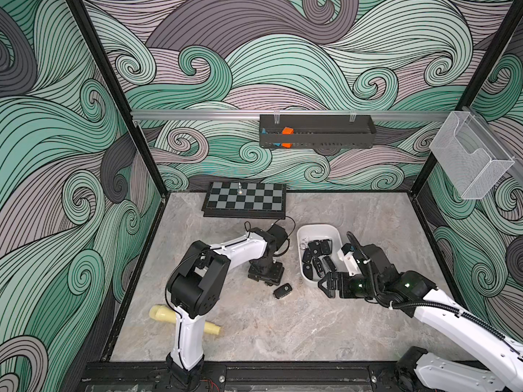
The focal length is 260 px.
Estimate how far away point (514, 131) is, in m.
0.760
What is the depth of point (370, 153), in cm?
112.3
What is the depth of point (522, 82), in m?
0.734
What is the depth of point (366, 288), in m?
0.630
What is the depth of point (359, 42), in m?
0.808
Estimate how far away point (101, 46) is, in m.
0.806
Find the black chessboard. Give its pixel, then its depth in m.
(223, 199), 1.159 m
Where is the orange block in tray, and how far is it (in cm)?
(286, 130), 88.6 cm
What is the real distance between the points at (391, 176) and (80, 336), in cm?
130.2
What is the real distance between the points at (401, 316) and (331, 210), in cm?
48.7
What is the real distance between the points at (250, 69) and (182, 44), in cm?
21.6
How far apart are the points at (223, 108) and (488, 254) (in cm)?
102.6
